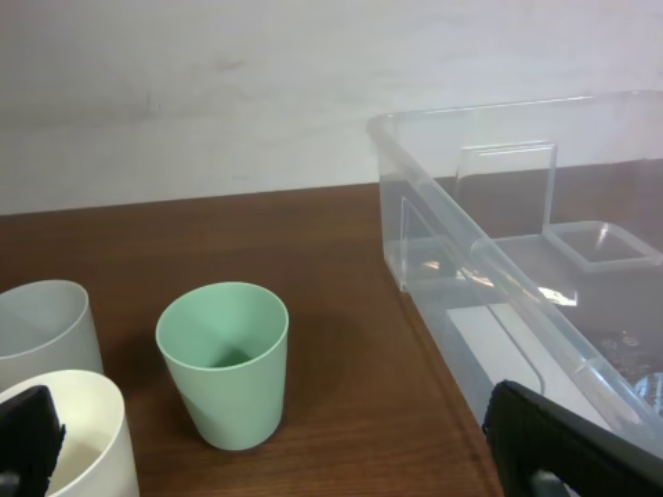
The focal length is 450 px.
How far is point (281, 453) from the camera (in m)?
0.278
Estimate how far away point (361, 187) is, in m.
0.620
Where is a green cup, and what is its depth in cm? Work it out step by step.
Location: (223, 326)
Opposite edges: (222, 283), (222, 447)
Span in the image = 447 - 283 = 164 px
True span ≈ 10.1 cm
Depth = focal length · true span / span in the image = 450 · 10.1 / 164 = 27.7 cm
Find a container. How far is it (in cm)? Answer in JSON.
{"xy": [550, 193], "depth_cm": 44.0}
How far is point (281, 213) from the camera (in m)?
0.568
